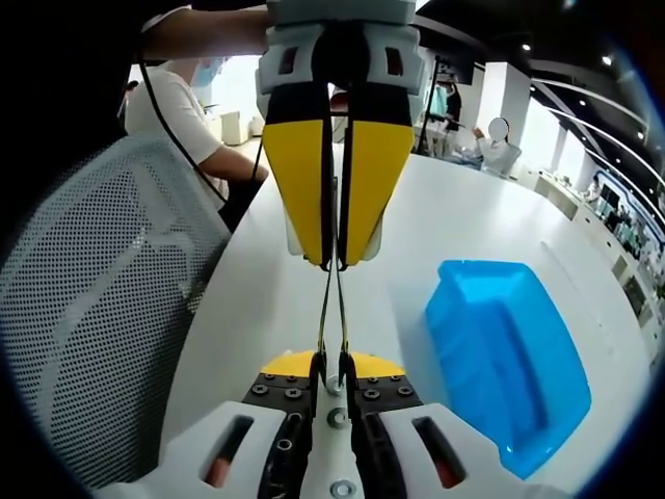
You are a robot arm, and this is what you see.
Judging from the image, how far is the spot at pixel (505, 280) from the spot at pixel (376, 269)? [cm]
Looks like 13 centimeters.
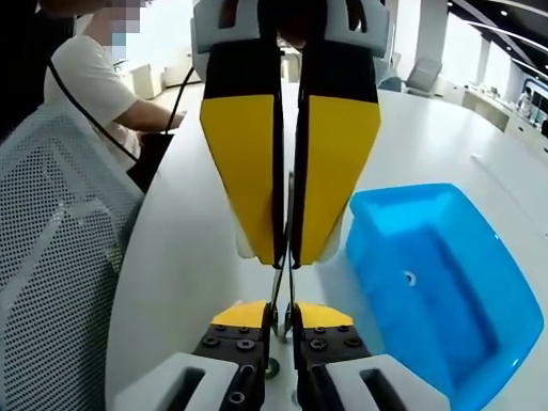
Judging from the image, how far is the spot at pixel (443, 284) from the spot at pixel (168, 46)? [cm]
Looks like 462 centimeters.
